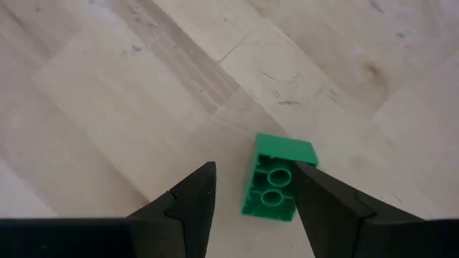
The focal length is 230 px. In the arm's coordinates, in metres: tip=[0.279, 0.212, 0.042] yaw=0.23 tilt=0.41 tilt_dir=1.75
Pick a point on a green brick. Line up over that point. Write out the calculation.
Green brick: pixel (276, 185)
Going straight down, the gripper lands at: (247, 164)
Error right in the picture ≈ 0.016 m
Error up in the picture ≈ -0.012 m
Picture right, in the arm's axes = (cos(yaw), sin(yaw)) = (cos(0.23), sin(0.23)) = (0.974, 0.228)
Picture up, in the arm's axes = (-sin(yaw), cos(yaw)) = (-0.228, 0.974)
Move = error right * picture right + error up * picture up = 0.016 * (0.974, 0.228) + (-0.012) * (-0.228, 0.974) = (0.018, -0.008) m
New position = tip + move = (0.279, 0.212) + (0.018, -0.008) = (0.297, 0.204) m
Length of the move = sqrt(0.018^2 + (-0.008)^2) = 0.01970 m
Lined up already (within 0.02 m)? 0.01970 < 0.02, so yes
